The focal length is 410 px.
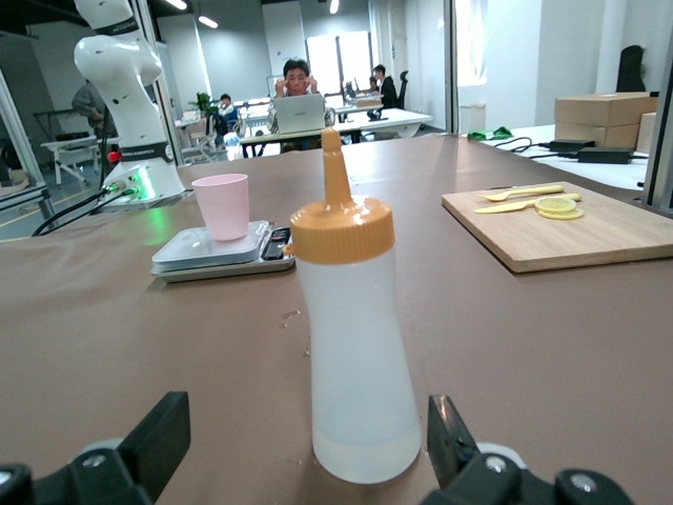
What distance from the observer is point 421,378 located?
12.73 inches

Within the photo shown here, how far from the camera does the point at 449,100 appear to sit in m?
1.694

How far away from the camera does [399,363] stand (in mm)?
230

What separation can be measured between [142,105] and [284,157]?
0.681 m

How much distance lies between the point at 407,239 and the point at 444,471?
1.660ft

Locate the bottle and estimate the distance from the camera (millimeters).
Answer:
(352, 348), 212 millimeters

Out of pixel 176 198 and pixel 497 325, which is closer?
pixel 497 325

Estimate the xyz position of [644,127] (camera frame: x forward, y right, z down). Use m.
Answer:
(1.022, 0.773, -0.321)

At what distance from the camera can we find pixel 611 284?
425mm

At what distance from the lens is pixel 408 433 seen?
0.243 metres

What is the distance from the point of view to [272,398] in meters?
0.321

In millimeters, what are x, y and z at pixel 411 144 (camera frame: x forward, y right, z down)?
(1547, 275, -417)

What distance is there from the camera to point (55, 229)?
0.843 m

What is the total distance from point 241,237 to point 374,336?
1.346 ft

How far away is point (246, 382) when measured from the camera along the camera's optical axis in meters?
0.341

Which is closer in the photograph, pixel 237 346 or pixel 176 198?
pixel 237 346

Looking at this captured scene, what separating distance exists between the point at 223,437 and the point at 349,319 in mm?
154

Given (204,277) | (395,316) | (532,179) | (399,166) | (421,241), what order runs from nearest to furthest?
1. (395,316)
2. (204,277)
3. (421,241)
4. (532,179)
5. (399,166)
